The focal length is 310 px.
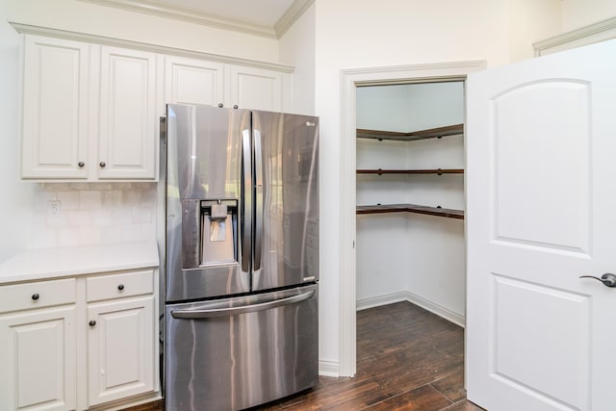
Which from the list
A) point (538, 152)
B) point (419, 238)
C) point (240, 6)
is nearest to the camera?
point (538, 152)

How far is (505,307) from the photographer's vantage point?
5.97ft

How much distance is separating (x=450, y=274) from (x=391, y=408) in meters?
1.65

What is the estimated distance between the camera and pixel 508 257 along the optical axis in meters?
1.80

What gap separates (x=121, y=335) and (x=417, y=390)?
1.93 meters

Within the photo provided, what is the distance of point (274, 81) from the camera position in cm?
248

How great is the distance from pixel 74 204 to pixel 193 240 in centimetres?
120

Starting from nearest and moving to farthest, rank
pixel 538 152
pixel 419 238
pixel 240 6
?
1. pixel 538 152
2. pixel 240 6
3. pixel 419 238

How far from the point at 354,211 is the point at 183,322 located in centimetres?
133

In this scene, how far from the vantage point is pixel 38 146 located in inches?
73.2

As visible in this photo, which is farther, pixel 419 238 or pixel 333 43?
pixel 419 238

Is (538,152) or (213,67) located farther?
(213,67)

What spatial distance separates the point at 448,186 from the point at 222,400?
9.08 ft

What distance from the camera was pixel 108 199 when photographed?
232cm

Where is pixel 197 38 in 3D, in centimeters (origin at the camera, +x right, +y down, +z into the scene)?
(-92, -139, 257)

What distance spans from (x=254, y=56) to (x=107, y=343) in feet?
8.10

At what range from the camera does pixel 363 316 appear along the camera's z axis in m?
3.29

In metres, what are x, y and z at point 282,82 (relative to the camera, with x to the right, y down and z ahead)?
(-0.21, -1.00, 2.51)

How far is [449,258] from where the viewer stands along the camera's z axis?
318cm

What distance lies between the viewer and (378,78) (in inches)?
86.2

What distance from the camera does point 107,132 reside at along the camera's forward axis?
2.01 m

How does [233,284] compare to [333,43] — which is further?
[333,43]

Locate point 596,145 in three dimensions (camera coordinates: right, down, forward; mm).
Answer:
(1395, -289, 1490)
